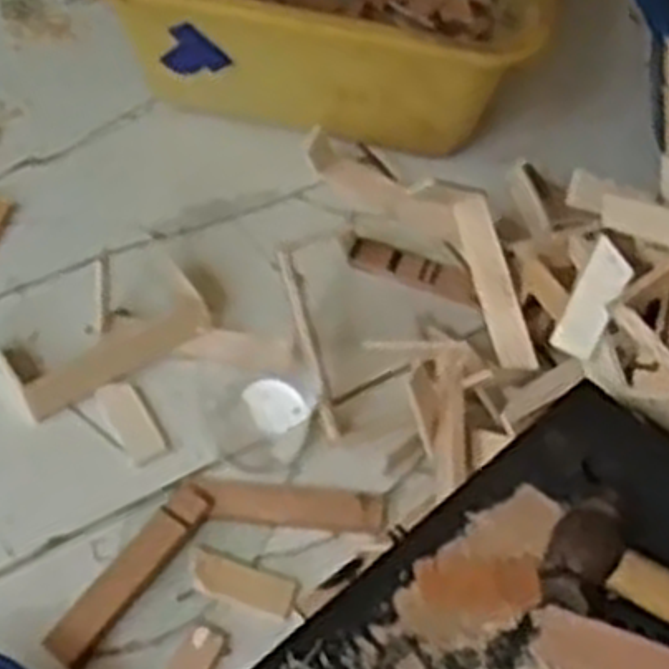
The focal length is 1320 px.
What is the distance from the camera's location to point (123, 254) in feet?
2.378

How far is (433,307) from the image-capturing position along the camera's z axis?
2.349 ft

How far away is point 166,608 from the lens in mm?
617

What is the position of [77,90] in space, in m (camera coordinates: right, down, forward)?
(-0.157, -0.149, 0.799)

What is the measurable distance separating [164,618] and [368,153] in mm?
308

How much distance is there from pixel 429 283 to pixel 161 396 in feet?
0.524

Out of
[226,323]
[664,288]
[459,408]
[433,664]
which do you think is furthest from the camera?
[226,323]

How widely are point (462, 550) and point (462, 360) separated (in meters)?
0.170

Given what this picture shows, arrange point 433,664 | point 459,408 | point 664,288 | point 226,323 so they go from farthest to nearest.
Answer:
point 226,323 → point 459,408 → point 664,288 → point 433,664

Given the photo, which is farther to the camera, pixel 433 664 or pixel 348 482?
pixel 348 482

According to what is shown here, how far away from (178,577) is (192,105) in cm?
29.2

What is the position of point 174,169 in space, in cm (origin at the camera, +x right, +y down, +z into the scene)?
(-9.4, -9.7, 77.3)

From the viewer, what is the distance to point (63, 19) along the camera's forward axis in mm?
831

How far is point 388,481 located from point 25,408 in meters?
0.186

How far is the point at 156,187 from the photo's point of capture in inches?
30.12

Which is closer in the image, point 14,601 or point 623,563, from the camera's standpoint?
point 623,563

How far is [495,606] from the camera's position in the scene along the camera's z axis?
1.597 ft

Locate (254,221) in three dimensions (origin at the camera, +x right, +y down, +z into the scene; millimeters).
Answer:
(-46, -65, 758)

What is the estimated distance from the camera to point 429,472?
0.657 m

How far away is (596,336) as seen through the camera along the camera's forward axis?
1.862 ft

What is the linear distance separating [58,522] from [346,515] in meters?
0.138

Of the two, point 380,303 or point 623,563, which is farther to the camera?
point 380,303

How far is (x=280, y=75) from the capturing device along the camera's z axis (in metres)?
0.735
